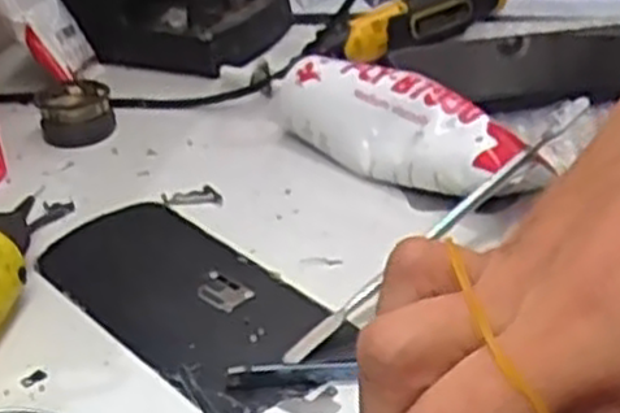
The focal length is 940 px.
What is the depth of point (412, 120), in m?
0.41
